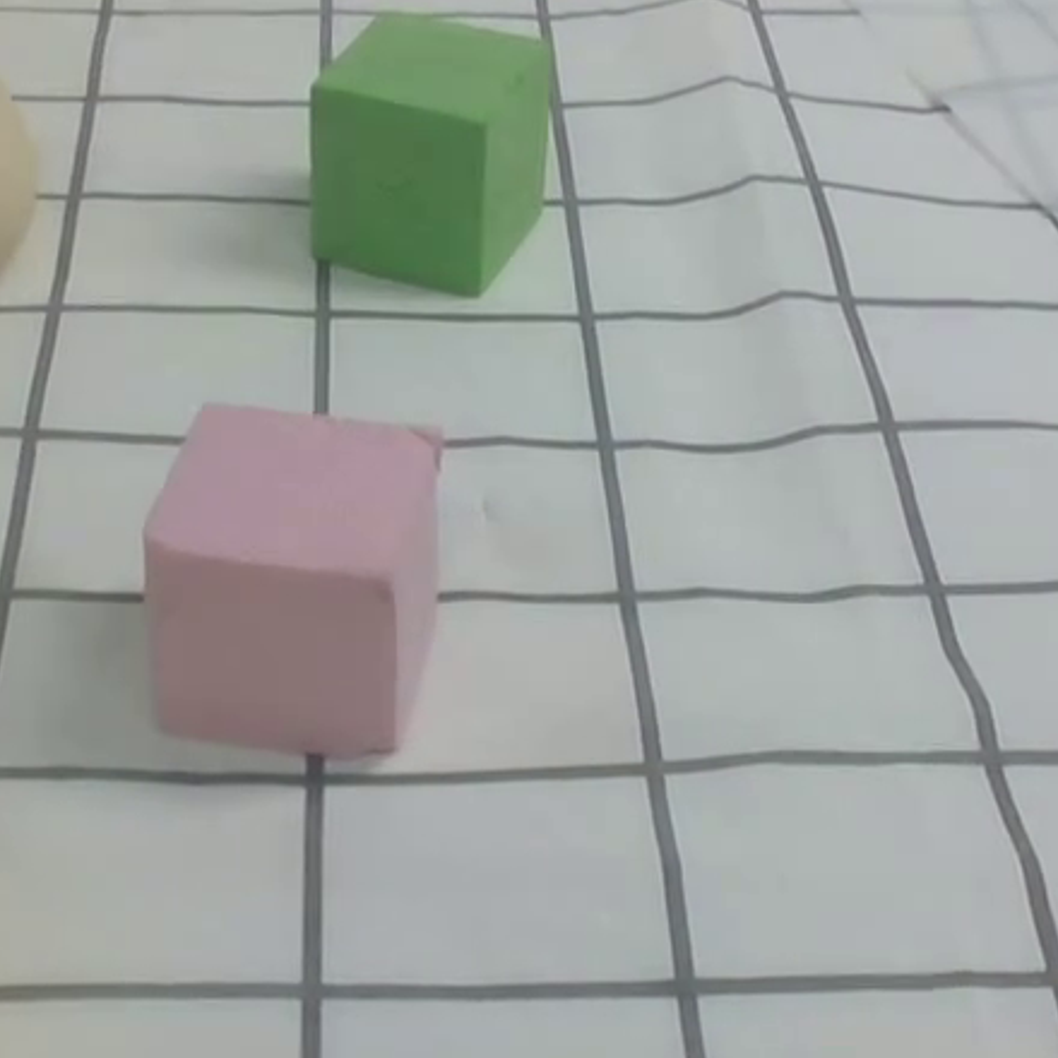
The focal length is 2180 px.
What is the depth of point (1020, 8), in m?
0.490
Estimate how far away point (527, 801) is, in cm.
30.4
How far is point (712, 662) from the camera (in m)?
0.325
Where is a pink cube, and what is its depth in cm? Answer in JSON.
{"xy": [292, 522], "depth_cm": 29.4}
